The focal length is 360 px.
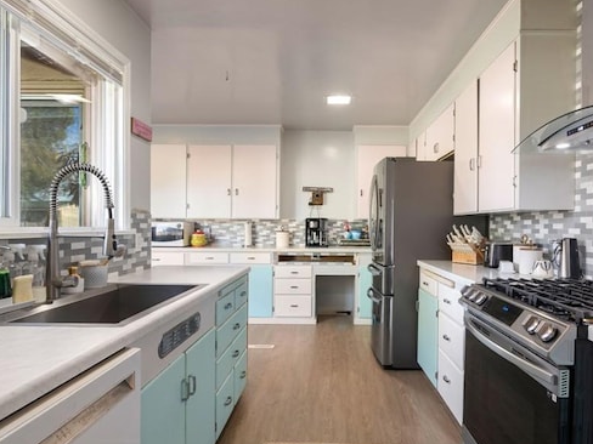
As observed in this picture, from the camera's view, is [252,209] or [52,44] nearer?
[52,44]

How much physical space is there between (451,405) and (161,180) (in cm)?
416

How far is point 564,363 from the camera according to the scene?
0.93 meters

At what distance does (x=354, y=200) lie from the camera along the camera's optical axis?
4832mm

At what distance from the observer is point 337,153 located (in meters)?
4.95

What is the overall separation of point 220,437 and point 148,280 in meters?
0.96

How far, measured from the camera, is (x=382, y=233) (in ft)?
9.74

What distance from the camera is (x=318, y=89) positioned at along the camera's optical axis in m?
3.39

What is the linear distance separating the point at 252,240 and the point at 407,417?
10.7 feet

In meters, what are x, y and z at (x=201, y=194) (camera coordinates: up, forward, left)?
(0.35, 4.72, 1.22)

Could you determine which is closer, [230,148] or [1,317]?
[1,317]

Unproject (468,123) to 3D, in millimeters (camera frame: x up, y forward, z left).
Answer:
(716, 2500, -1249)

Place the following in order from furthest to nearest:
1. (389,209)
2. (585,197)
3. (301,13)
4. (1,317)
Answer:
(389,209) → (301,13) → (585,197) → (1,317)

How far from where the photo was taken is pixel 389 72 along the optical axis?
9.62 ft

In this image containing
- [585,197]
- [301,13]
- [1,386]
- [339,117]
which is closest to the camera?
[1,386]

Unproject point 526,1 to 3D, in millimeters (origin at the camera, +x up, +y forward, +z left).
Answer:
(1174, 1833, -1230)

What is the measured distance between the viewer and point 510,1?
192 cm

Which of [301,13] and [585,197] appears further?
[301,13]

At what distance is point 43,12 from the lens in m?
1.63

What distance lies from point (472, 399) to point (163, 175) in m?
4.32

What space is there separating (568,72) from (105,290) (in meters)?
2.59

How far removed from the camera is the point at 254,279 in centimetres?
432

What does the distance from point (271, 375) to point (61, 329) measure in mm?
2079
